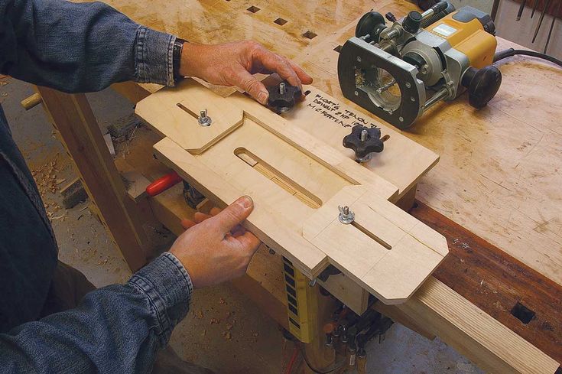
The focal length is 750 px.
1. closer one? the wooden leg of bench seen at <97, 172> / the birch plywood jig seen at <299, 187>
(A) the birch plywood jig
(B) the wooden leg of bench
A
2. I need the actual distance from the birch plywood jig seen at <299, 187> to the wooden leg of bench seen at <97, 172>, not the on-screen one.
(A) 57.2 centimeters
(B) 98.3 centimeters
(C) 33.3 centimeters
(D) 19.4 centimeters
A
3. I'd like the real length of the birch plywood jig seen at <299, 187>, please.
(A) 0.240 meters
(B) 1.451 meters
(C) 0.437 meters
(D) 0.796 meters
C
